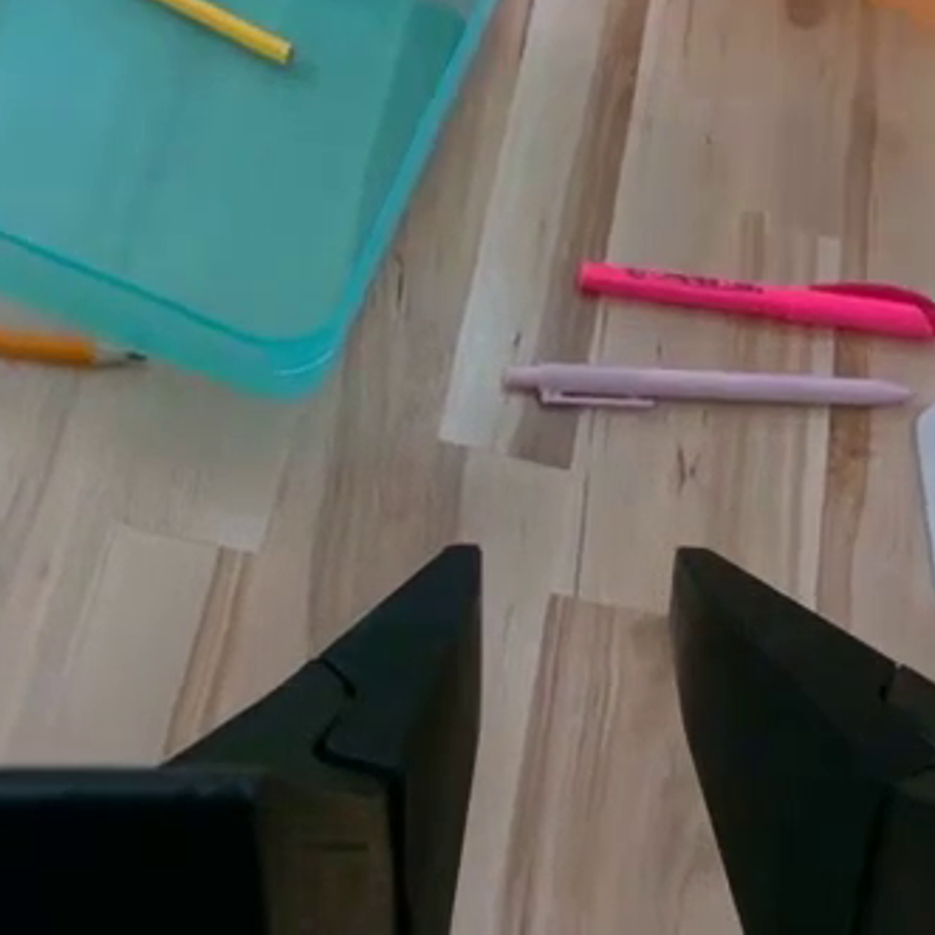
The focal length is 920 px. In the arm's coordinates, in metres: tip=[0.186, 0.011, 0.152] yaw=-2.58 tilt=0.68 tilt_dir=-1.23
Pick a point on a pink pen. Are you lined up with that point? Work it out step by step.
Pink pen: pixel (764, 298)
Spot straight below the gripper: (443, 676)
Offset right in the picture ≈ 0.108 m
Offset up in the picture ≈ 0.128 m
Picture right, in the arm's axes = (cos(yaw), sin(yaw)) = (cos(-2.58), sin(-2.58)) = (-0.846, -0.533)
Picture up, in the arm's axes = (-sin(yaw), cos(yaw)) = (0.533, -0.846)
Move = offset right × picture right + offset up × picture up = 0.108 × (-0.846, -0.533) + 0.128 × (0.533, -0.846) = (-0.023, -0.166) m
Goal = tip + move = (0.186, 0.011) + (-0.023, -0.166) = (0.163, -0.155) m
Length of the move = √((-0.023)² + (-0.166)²) = 0.168 m
Lined up (within 0.02 m)? 0.168 ≥ 0.02, so no
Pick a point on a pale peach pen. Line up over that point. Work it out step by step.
Pale peach pen: pixel (710, 388)
Spot straight below the gripper: (443, 676)
Offset right in the picture ≈ 0.088 m
Offset up in the picture ≈ 0.095 m
Picture right, in the arm's axes = (cos(yaw), sin(yaw)) = (cos(-2.58), sin(-2.58)) = (-0.846, -0.533)
Picture up, in the arm's axes = (-sin(yaw), cos(yaw)) = (0.533, -0.846)
Move = offset right × picture right + offset up × picture up = 0.088 × (-0.846, -0.533) + 0.095 × (0.533, -0.846) = (-0.024, -0.127) m
Goal = tip + move = (0.186, 0.011) + (-0.024, -0.127) = (0.162, -0.116) m
Length of the move = √((-0.024)² + (-0.127)²) = 0.129 m
Lined up before the move (within 0.02 m)? 0.129 ≥ 0.02, so no
